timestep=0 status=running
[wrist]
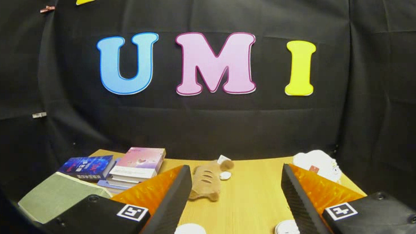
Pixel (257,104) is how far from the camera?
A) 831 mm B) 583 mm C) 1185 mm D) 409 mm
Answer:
A
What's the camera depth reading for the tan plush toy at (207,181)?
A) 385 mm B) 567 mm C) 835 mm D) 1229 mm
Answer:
B
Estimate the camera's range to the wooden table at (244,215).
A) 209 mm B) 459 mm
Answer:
B
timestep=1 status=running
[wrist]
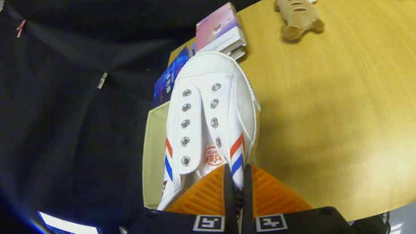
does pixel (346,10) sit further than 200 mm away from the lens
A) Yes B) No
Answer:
A
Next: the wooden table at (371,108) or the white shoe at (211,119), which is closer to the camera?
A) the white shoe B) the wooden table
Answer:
A
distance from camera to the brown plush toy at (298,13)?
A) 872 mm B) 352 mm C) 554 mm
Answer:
B
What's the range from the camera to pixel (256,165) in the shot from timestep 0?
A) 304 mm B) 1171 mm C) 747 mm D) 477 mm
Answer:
C
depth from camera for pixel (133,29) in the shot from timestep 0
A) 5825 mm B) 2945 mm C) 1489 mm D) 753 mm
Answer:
D
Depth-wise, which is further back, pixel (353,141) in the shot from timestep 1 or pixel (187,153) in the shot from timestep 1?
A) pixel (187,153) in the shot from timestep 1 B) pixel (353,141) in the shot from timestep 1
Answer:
B
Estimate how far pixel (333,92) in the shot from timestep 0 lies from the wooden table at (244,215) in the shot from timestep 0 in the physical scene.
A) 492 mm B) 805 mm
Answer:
B
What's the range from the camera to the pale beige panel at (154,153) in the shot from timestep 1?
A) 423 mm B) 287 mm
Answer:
A
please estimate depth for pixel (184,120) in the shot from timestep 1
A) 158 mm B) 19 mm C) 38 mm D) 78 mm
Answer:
A
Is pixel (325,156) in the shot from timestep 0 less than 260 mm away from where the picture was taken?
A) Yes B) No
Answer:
B
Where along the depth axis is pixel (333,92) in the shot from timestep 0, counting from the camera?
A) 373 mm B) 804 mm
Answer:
B
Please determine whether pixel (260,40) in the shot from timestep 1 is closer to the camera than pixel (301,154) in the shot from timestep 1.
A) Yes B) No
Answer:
B
